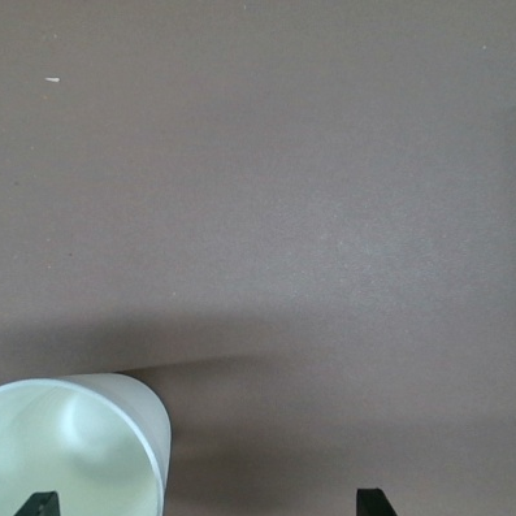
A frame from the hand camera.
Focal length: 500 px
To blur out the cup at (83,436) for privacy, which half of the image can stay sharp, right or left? right
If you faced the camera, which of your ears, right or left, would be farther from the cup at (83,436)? left
